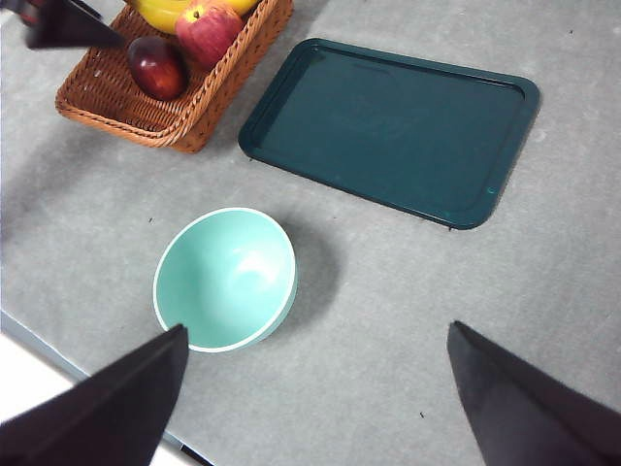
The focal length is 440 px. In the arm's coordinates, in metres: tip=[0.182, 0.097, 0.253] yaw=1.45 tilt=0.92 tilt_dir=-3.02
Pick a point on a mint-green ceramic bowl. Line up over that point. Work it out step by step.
Mint-green ceramic bowl: pixel (225, 280)
Going straight down, the gripper lands at: (410, 423)
Error right in the image ≈ -0.154 m
Error up in the image ≈ 0.120 m
Image right, in the arm's axes = (cos(yaw), sin(yaw)) = (cos(1.45), sin(1.45)) = (0.121, 0.993)
Image up, in the arm's axes = (-sin(yaw), cos(yaw)) = (-0.993, 0.121)
Move = error right × image right + error up × image up = -0.154 × (0.121, 0.993) + 0.120 × (-0.993, 0.121) = (-0.138, -0.138) m
Goal = tip + move = (0.182, 0.097) + (-0.138, -0.138) = (0.044, -0.041) m
Length of the move = √((-0.138)² + (-0.138)²) = 0.195 m
Lined up before moving (within 0.02 m)? 0.195 ≥ 0.02, so no
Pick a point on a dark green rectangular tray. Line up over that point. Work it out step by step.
Dark green rectangular tray: pixel (392, 126)
Going straight down, the gripper lands at: (410, 423)
Error right in the image ≈ 0.009 m (measured parallel to the ground, though from here the point appears left of the landing spot)
Error up in the image ≈ 0.264 m
Image right, in the arm's axes = (cos(yaw), sin(yaw)) = (cos(1.45), sin(1.45)) = (0.121, 0.993)
Image up, in the arm's axes = (-sin(yaw), cos(yaw)) = (-0.993, 0.121)
Move = error right × image right + error up × image up = 0.009 × (0.121, 0.993) + 0.264 × (-0.993, 0.121) = (-0.261, 0.041) m
Goal = tip + move = (0.182, 0.097) + (-0.261, 0.041) = (-0.079, 0.138) m
Length of the move = √((-0.261)² + 0.041²) = 0.264 m
Lined up before moving (within 0.02 m)? 0.264 ≥ 0.02, so no
